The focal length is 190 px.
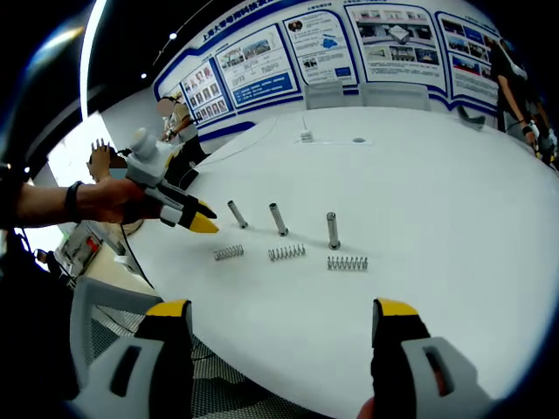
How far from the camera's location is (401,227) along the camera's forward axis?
0.233 metres

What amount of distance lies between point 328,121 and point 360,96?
39.9 cm

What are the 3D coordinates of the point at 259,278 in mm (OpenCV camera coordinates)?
(-32, 87, 244)

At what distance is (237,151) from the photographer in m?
0.724

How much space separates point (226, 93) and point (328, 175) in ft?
9.680

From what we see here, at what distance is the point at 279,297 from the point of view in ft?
0.704

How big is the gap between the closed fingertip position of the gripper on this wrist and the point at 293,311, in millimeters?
86

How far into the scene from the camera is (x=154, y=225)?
18.74 inches

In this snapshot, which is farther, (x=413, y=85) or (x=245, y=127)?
(x=245, y=127)

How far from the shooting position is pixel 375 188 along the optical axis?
0.312 metres

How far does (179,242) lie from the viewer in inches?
14.42

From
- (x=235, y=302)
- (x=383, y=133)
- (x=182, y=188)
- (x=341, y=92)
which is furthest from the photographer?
(x=341, y=92)

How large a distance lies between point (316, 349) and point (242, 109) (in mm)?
3082

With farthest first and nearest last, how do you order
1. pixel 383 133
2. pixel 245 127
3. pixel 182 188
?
pixel 245 127 → pixel 182 188 → pixel 383 133

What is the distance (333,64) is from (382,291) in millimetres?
2277

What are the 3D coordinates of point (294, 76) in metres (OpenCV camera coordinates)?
(0.146, -1.752, 1.812)

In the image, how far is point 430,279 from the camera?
0.161 metres

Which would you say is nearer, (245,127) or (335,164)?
(335,164)

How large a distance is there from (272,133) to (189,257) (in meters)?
0.673

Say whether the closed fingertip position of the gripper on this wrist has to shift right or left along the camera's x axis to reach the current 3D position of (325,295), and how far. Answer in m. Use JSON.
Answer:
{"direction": "right", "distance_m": 0.046}

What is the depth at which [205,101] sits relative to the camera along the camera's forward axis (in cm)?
267.2

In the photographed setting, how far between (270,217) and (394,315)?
27.9 cm

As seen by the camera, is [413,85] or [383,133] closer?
[383,133]

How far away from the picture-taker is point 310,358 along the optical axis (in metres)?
0.147

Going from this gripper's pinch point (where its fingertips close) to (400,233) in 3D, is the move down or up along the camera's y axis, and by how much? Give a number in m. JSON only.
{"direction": "up", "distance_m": 0.037}

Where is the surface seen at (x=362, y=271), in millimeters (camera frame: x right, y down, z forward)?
(98, 69, 206)

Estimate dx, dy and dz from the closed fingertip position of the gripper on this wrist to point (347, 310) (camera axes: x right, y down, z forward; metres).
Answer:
(0.067, 0.043, 0.052)
